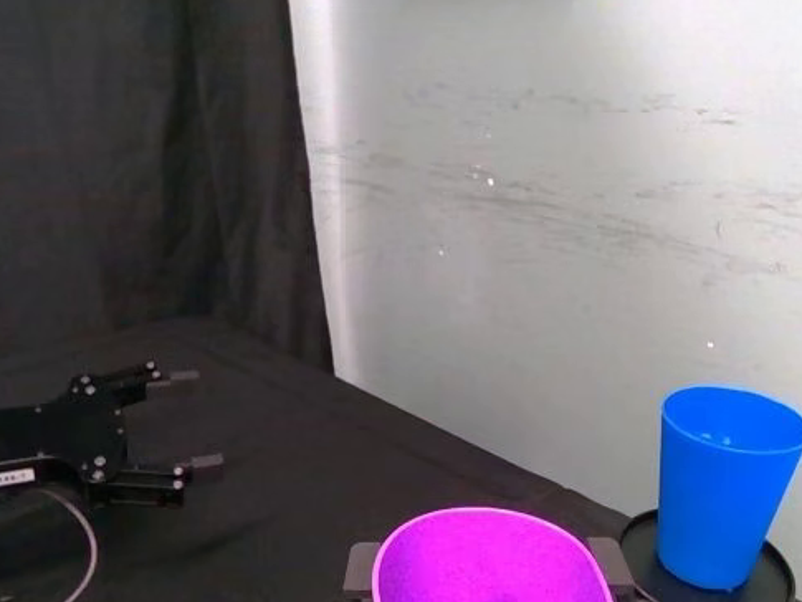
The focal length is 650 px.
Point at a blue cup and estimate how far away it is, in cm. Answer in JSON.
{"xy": [748, 457], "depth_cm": 26.6}
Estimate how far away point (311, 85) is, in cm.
102.0
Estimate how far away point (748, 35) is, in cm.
61.7
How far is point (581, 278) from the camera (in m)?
0.82
